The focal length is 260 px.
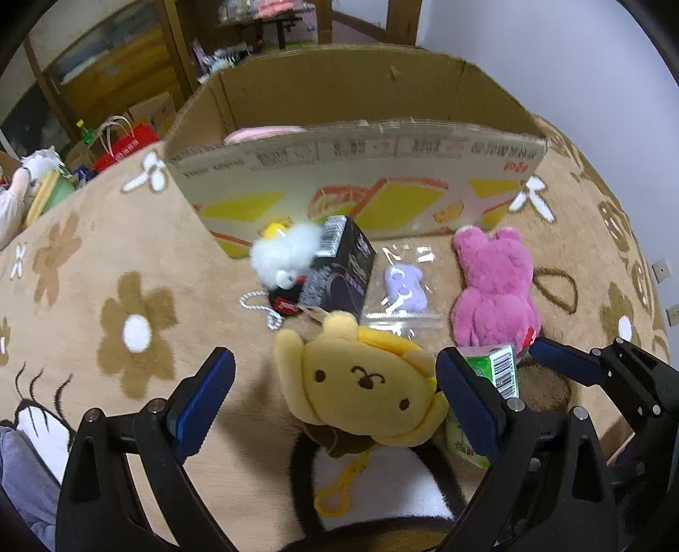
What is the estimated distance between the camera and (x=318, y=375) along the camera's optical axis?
0.427ft

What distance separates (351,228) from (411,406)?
111 millimetres

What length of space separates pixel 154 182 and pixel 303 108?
195mm

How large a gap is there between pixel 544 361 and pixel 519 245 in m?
0.09

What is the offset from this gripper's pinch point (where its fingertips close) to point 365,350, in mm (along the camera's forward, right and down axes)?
(6, 16, 5)

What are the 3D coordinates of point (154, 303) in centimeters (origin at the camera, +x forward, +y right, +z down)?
(18.6, -15.6, 2.2)

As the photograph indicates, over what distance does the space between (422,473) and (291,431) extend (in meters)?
0.10

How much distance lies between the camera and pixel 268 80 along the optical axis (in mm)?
183

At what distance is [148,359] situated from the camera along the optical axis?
0.549ft

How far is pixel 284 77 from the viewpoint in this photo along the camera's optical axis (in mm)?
184

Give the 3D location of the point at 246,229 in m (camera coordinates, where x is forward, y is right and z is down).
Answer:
(0.169, -0.060, -0.033)

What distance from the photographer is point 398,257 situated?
0.662 feet

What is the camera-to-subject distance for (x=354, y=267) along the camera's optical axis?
6.50 inches

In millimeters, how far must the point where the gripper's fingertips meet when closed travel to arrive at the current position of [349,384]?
22

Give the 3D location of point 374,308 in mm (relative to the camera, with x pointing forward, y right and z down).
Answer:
(183, 27, 22)

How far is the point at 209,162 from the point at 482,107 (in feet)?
0.77

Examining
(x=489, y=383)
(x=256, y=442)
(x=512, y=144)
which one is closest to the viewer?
(x=489, y=383)

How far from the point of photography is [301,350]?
0.14 m

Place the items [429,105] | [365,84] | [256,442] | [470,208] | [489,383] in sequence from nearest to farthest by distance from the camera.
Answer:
[489,383]
[256,442]
[470,208]
[365,84]
[429,105]

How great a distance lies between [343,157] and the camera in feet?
0.40

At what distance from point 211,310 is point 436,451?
0.20m

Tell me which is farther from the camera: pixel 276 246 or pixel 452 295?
pixel 452 295

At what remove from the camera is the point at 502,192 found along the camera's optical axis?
6.28 inches

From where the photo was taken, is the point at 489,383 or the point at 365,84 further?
the point at 365,84

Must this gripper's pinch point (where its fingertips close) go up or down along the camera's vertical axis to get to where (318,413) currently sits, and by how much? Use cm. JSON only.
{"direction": "down", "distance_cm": 3.9}

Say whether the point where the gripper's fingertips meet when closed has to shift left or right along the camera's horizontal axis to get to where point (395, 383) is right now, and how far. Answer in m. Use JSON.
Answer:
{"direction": "right", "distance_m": 0.032}

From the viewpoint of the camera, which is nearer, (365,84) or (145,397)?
(145,397)
